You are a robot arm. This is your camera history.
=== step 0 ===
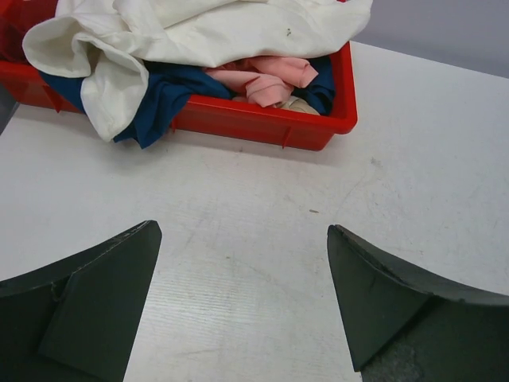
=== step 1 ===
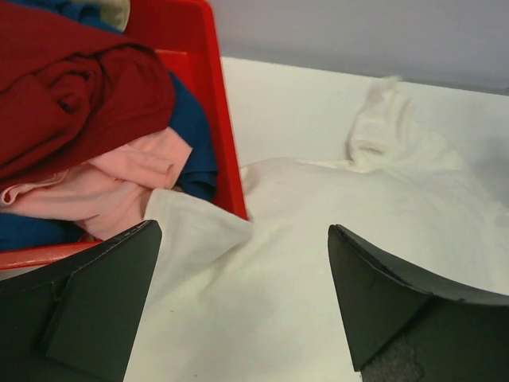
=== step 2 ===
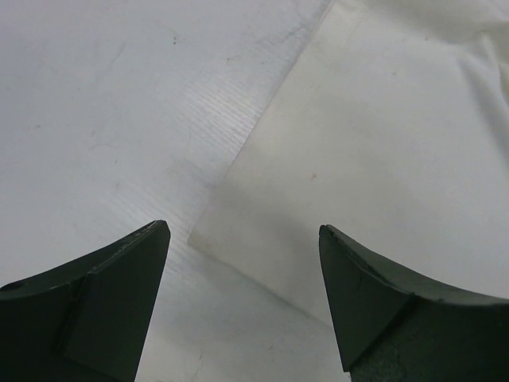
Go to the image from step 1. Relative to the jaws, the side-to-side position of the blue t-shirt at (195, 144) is 55 mm to the left.
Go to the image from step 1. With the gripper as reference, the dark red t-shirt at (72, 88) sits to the left.
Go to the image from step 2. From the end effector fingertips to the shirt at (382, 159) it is 115 mm.
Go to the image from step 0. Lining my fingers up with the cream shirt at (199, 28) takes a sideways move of 59 mm to the left.
